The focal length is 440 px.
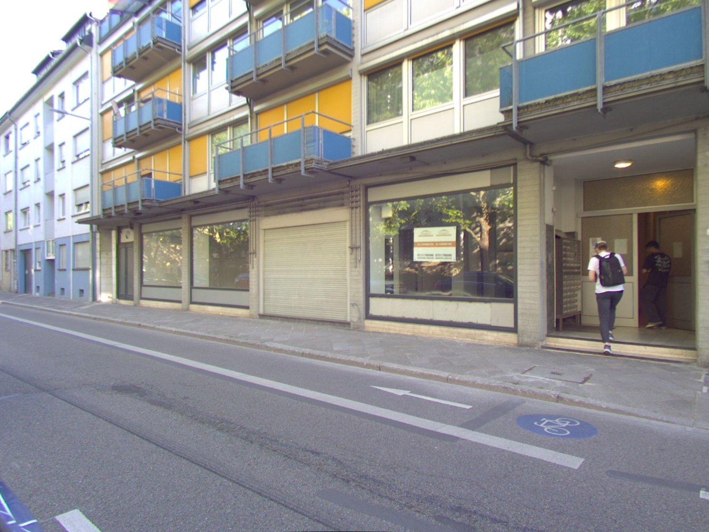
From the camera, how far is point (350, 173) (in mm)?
10127

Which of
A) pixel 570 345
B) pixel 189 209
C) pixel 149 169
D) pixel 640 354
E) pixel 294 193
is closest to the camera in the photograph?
pixel 640 354

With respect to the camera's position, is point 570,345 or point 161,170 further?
point 161,170

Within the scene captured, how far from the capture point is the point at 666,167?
874 cm

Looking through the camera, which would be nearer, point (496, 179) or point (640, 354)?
point (640, 354)

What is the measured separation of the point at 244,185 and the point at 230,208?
306 centimetres

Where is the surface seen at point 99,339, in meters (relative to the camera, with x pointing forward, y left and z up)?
(10.39, 6.08, -1.71)

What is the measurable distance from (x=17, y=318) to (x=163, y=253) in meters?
5.65

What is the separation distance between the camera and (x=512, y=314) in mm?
8258

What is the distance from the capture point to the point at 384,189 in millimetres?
10106

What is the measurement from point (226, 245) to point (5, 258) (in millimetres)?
23890

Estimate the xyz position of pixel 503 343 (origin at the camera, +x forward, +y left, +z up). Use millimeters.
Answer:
(8318, -2765, -1400)

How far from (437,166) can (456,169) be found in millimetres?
418

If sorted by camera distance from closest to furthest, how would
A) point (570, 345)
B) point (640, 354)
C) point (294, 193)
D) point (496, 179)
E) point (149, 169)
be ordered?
1. point (640, 354)
2. point (570, 345)
3. point (496, 179)
4. point (294, 193)
5. point (149, 169)

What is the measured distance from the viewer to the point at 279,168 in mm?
10308

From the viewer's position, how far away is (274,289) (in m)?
12.6

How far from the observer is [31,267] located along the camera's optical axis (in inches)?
1159

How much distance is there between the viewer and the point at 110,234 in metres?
21.0

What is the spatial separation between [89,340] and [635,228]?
40.3 ft

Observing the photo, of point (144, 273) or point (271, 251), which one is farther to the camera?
point (144, 273)

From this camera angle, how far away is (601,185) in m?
9.49

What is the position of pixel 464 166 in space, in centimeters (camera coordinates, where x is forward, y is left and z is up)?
(881, -217, 191)

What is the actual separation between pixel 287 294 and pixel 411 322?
4117mm
